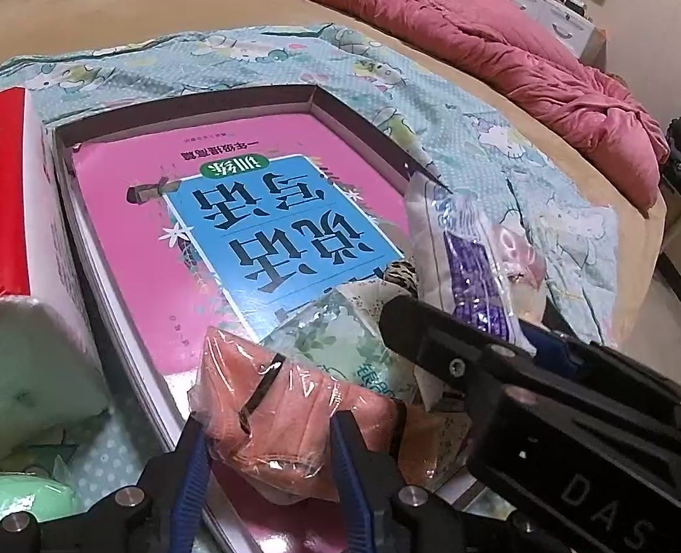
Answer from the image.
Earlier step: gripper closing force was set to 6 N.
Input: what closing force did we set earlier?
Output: 6 N
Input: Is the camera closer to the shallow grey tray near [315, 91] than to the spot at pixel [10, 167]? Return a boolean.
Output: False
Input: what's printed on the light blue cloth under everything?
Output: It has small white dots and pastel cartoon characters.
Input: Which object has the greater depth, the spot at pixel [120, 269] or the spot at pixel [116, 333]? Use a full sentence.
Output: Of the spot at pixel [120, 269] and the spot at pixel [116, 333], the camera is farther from the spot at pixel [120, 269].
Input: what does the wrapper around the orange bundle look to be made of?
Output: It looks like clear, thin plastic.
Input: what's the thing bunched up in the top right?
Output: It's a pink quilt or similar bedding.
